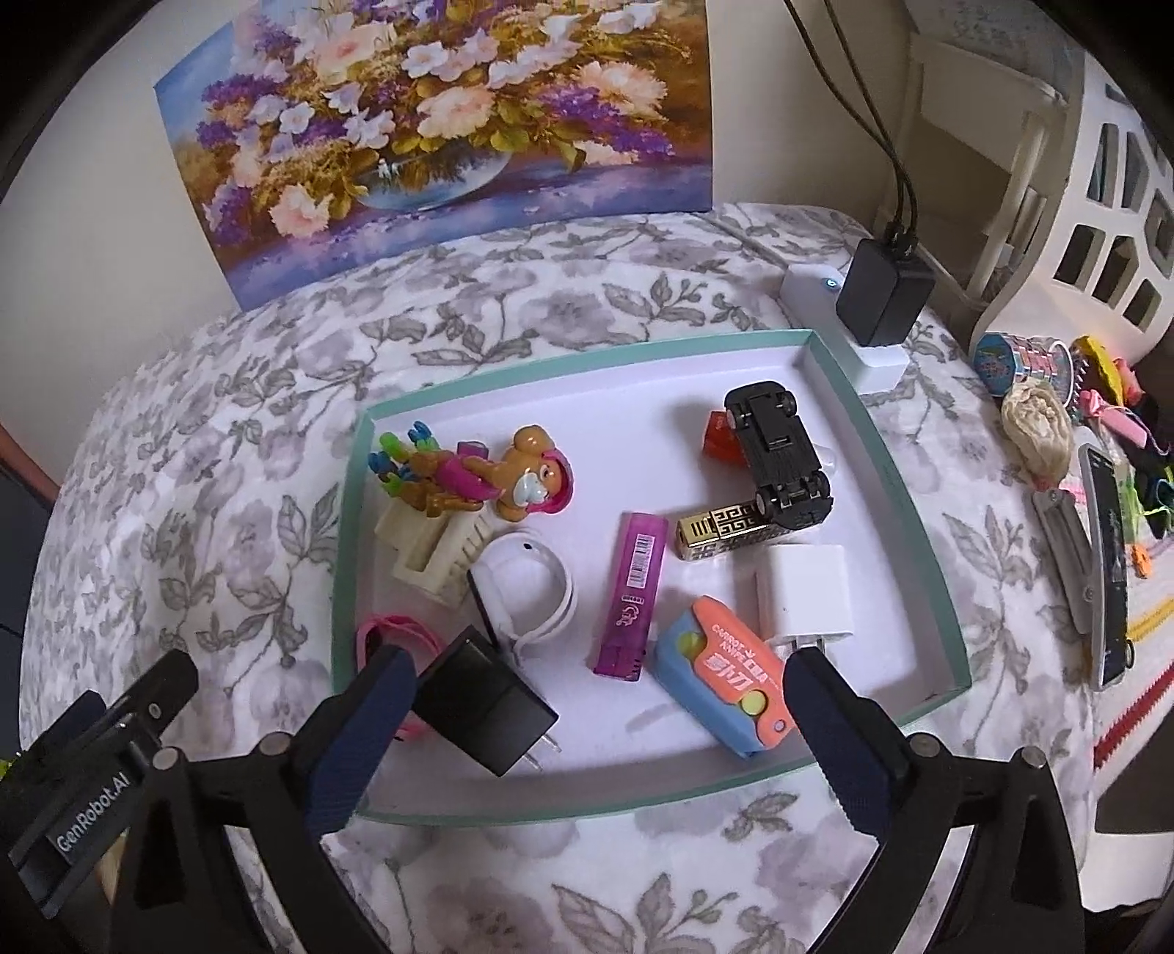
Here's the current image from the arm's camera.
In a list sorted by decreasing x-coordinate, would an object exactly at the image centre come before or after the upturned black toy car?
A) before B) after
B
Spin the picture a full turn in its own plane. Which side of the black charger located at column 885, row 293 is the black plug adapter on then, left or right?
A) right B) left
B
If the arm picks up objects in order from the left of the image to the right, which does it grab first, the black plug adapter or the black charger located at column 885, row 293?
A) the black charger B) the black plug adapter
B
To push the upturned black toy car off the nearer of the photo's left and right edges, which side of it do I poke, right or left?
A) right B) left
B
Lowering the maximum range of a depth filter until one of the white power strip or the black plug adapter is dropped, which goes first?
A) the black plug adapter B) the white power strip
B
